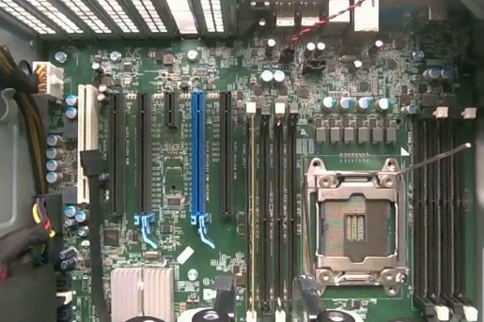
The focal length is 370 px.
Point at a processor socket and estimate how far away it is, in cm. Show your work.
Pixel: (360, 205)
Opposite edges: (355, 172), (358, 285)
Size in the image = sqrt((358 - 355)^2 + (285 - 172)^2) = 113 px
Physical size ≈ 8.3 cm
Depth = focal length * physical size / size in the image = 370 * 8.3 / 113 = 27.2 cm
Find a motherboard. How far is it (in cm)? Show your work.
Pixel: (257, 154)
Opposite edges: (64, 220), (473, 195)
Size in the image = sqrt((473 - 64)^2 + (220 - 195)^2) = 410 px
Physical size ≈ 30.7 cm
Depth = focal length * physical size / size in the image = 370 * 30.7 / 410 = 27.7 cm
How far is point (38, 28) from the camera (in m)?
0.256
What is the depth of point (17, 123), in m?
0.254
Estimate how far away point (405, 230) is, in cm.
27.6
